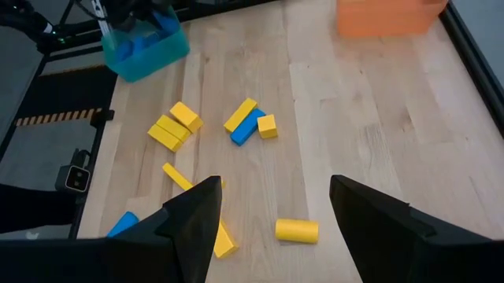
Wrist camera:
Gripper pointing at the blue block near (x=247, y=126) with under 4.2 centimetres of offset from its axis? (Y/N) N
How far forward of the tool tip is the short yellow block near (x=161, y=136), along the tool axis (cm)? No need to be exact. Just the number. 37
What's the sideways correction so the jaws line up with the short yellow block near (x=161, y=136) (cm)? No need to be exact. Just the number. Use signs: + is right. -19
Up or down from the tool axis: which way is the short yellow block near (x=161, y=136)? down
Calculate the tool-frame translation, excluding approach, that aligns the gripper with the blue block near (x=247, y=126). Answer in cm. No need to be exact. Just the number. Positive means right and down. -2, 8
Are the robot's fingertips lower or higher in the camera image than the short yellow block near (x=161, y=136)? lower
